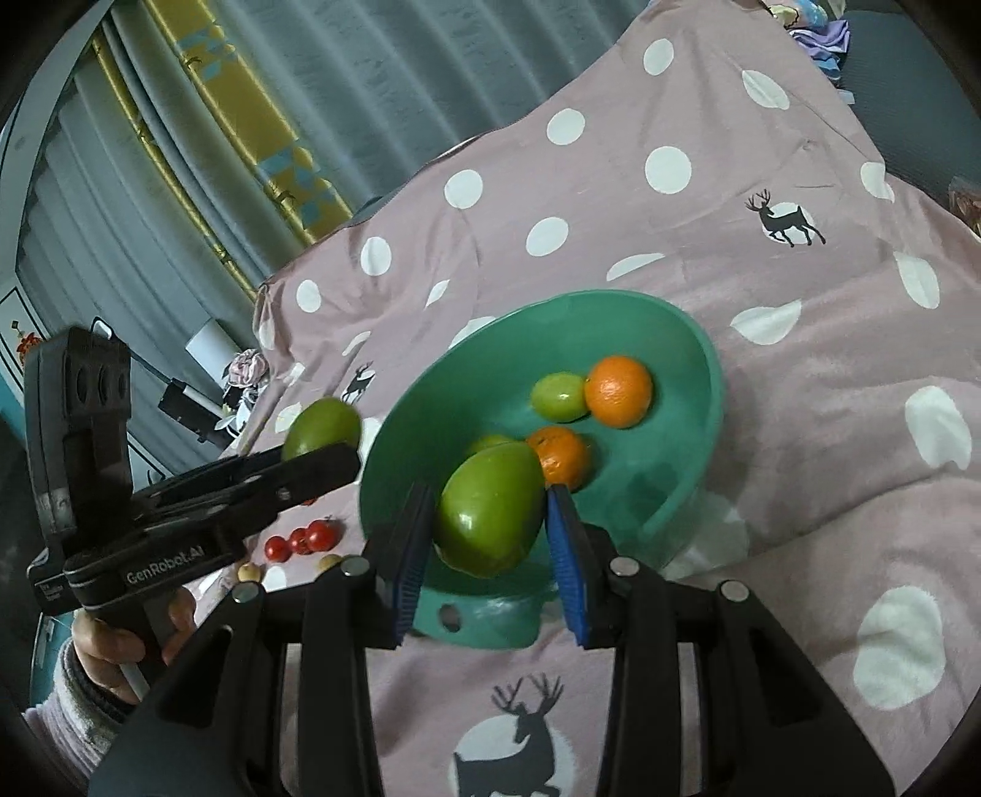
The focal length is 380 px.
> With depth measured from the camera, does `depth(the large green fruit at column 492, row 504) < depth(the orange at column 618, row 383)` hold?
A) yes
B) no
A
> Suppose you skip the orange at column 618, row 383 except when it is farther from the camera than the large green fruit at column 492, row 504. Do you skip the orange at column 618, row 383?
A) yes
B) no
B
